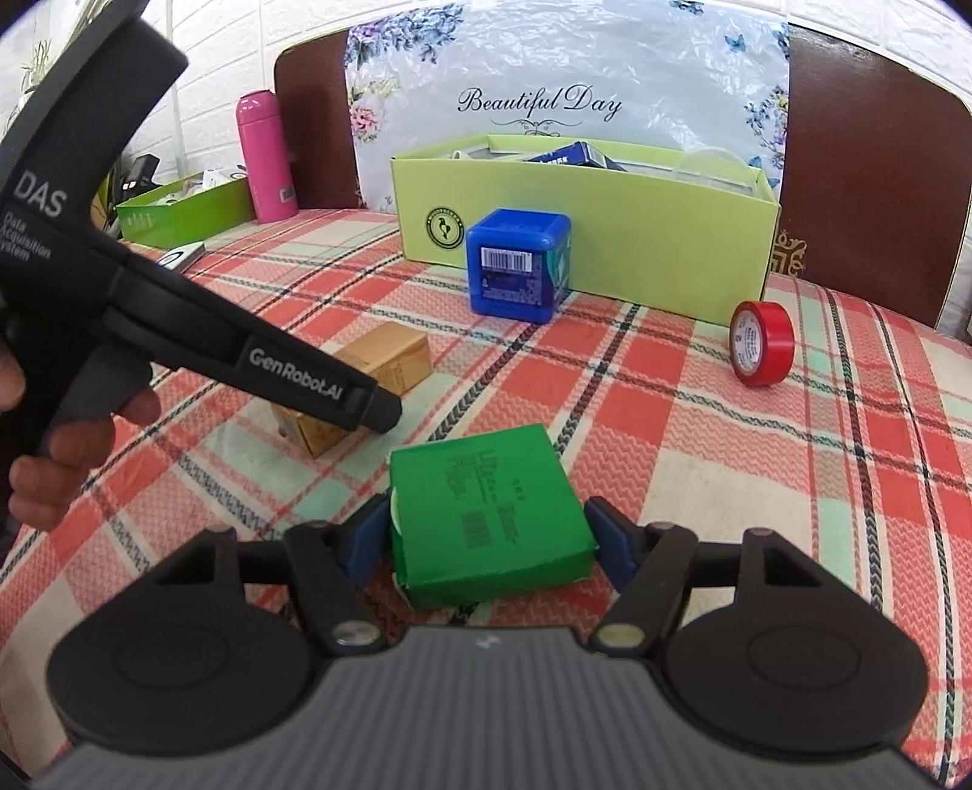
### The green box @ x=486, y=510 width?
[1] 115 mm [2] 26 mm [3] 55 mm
[3]

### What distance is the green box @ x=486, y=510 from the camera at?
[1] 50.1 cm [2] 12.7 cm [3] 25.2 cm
[2]

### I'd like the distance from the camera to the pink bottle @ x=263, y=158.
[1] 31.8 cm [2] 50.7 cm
[2]

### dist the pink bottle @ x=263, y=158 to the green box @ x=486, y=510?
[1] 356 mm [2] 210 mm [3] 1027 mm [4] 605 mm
[4]

